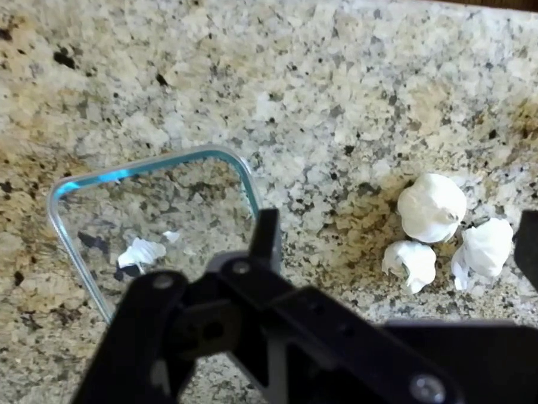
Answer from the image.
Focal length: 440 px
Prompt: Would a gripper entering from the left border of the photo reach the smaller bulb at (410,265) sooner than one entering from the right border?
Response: No.

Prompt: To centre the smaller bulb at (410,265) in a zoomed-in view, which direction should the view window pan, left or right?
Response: Right.

